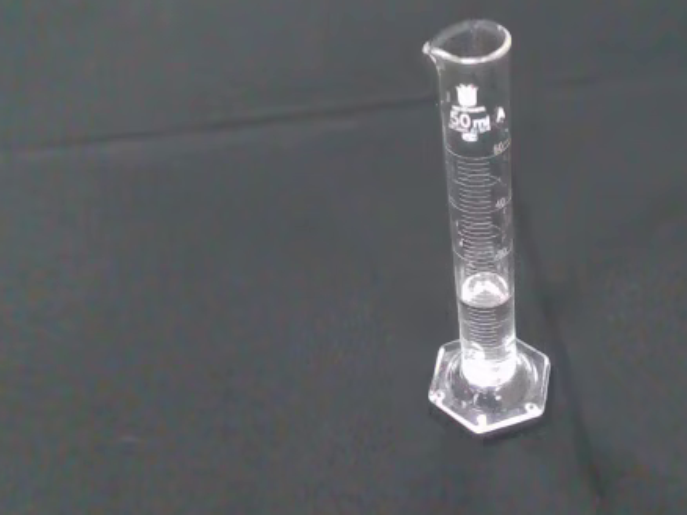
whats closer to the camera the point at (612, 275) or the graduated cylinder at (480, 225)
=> graduated cylinder at (480, 225)
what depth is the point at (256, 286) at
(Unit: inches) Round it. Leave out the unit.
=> 21
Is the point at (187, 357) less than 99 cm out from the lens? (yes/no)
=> yes
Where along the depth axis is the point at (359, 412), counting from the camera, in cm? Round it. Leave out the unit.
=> 47
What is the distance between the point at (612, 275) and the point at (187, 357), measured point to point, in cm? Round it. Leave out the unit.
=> 23
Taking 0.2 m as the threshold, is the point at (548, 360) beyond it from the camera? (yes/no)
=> yes
